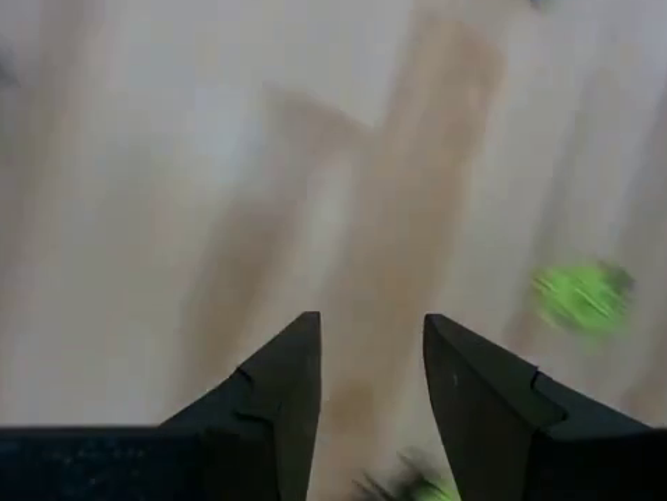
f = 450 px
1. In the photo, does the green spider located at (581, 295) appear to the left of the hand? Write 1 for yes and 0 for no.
0
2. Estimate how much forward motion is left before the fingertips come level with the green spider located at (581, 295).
About 8.8 centimetres
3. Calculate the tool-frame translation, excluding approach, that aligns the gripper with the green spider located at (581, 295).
10.1 centimetres right, 3.1 centimetres down
